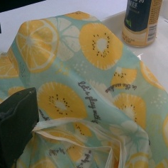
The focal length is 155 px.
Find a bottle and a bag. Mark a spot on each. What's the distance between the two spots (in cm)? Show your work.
Bottle: at (140, 21), depth ≈ 23.3 cm
Bag: at (86, 92), depth ≈ 11.4 cm
Difference in the image plane ≈ 12.8 cm
Depth difference = 23.3 − 11.4 = 11.9 cm
Straight-line distance = √(difference in the image plane² + depth difference²) = √(12.8² + 11.9²) = 17.5 cm
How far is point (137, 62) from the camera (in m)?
0.152
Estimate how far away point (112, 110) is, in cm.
11.4
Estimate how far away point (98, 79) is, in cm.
13.6
